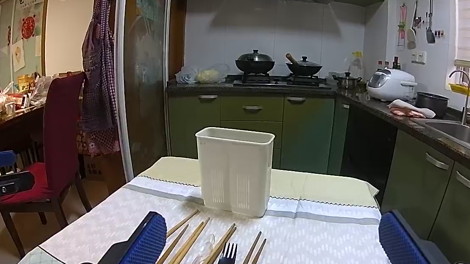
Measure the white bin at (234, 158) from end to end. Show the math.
Physical size ≈ 16.6 cm
Endpoints: (228, 210), (235, 129)
Apparent size = √((235 - 228)² + (210 - 129)²) = 81 px
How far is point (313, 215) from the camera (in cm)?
52.4
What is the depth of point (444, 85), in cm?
141.4
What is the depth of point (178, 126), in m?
1.94
